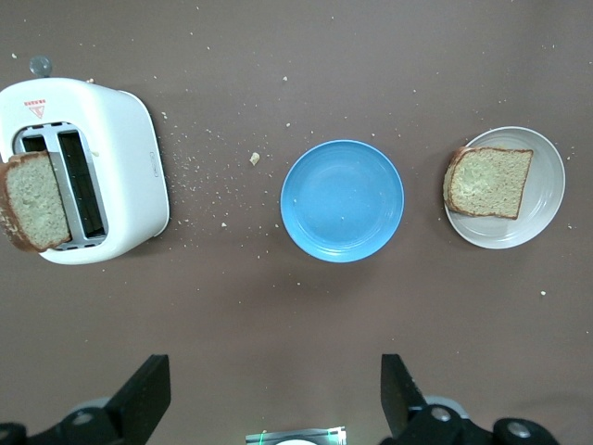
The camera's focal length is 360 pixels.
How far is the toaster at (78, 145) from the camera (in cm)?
41.6
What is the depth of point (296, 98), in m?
0.56
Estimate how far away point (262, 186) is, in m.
0.59
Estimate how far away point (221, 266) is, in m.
0.62
